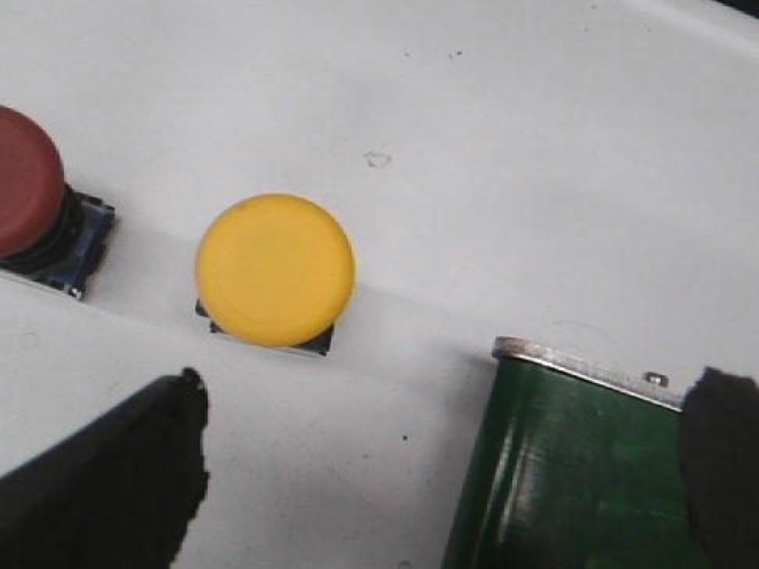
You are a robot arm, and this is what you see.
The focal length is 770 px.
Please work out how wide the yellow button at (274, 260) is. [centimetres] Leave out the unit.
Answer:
3.8
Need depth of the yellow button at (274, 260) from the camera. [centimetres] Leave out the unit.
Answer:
19.2
